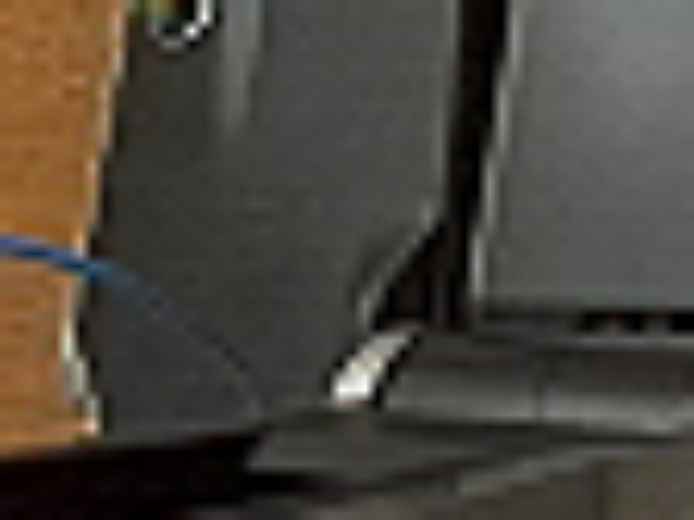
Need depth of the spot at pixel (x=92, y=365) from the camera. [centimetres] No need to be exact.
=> 62 centimetres
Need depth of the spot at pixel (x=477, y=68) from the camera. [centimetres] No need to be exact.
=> 52 centimetres
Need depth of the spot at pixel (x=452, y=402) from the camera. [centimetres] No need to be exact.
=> 37 centimetres
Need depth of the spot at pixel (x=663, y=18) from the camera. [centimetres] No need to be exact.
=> 49 centimetres
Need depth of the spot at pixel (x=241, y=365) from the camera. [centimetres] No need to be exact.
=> 56 centimetres
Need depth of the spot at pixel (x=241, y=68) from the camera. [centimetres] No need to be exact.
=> 59 centimetres
